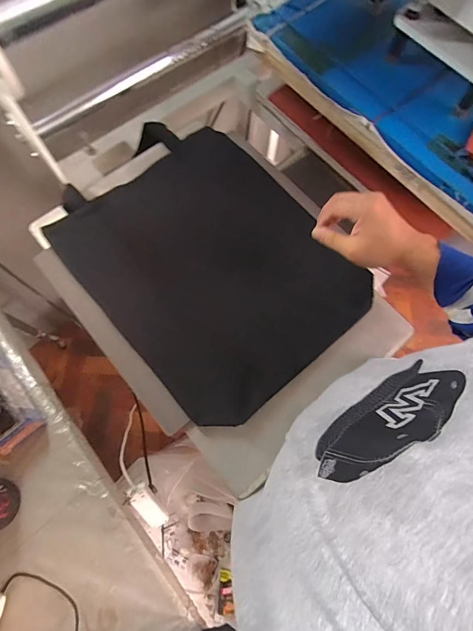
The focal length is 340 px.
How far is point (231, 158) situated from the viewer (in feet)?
2.18

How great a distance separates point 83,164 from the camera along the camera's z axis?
78.3cm

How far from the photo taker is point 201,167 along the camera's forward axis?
0.68 meters

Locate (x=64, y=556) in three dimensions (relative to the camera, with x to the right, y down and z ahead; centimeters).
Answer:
(-28.7, 40.1, 56.4)

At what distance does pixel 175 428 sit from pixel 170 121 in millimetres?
994

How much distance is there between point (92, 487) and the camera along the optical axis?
0.60 m

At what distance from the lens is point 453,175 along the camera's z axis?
0.51 meters

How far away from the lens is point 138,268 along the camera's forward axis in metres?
0.56

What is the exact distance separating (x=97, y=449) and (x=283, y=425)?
41.44 inches

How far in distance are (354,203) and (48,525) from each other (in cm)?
70.2

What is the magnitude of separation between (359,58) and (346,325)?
44.1 centimetres

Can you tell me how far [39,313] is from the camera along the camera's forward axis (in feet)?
4.32

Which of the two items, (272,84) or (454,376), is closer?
(454,376)

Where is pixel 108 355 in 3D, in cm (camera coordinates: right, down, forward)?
(-20.4, 6.3, 53.8)

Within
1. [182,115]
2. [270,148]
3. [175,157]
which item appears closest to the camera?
[175,157]

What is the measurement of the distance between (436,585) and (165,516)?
69.6cm

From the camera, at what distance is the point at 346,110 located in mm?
560

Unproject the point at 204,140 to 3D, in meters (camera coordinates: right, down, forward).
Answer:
(-0.063, -0.342, 0.662)

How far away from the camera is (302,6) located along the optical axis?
0.62 metres

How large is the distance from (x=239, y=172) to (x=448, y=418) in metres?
0.57

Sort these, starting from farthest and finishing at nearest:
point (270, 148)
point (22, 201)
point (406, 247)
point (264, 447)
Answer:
point (270, 148), point (22, 201), point (264, 447), point (406, 247)

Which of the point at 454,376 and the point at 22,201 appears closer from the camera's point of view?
the point at 454,376
